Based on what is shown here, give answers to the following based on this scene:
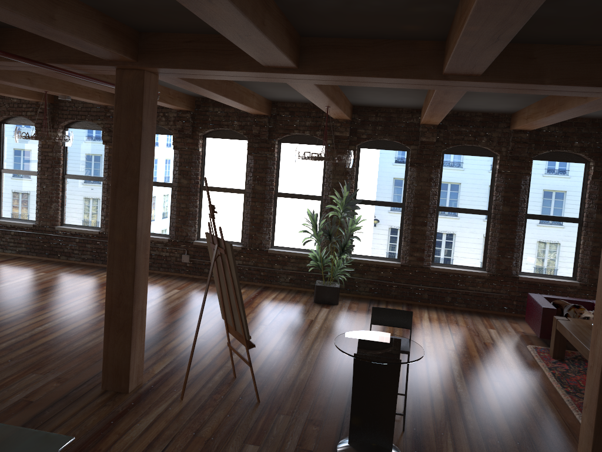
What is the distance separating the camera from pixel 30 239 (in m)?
10.6

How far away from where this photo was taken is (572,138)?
851 cm

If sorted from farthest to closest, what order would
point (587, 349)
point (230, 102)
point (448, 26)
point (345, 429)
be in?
1. point (230, 102)
2. point (587, 349)
3. point (345, 429)
4. point (448, 26)

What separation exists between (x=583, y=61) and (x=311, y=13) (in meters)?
2.12

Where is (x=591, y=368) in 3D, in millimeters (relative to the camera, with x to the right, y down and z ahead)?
(2459, 1412, 4414)

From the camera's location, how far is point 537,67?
404cm

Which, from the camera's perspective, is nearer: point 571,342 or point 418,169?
point 571,342

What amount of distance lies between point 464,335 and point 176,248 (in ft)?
17.8

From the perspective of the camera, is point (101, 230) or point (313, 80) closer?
point (313, 80)

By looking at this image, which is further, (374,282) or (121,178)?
(374,282)

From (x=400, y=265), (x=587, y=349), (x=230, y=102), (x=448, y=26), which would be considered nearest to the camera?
(x=448, y=26)

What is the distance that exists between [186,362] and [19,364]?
5.68 ft

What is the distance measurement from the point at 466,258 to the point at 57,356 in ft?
21.6

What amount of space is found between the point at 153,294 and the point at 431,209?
4.93 meters

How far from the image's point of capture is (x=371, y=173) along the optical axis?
939 cm

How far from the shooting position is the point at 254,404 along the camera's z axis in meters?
5.01

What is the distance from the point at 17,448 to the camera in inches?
120

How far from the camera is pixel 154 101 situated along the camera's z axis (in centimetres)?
502

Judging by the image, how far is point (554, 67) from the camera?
402 cm

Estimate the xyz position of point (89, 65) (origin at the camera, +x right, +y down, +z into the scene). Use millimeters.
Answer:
(-1945, -1249, 4779)

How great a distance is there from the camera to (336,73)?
14.2ft

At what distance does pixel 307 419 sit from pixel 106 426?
175 cm

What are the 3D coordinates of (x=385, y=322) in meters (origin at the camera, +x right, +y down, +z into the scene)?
(0.83, 1.18, 5.09)
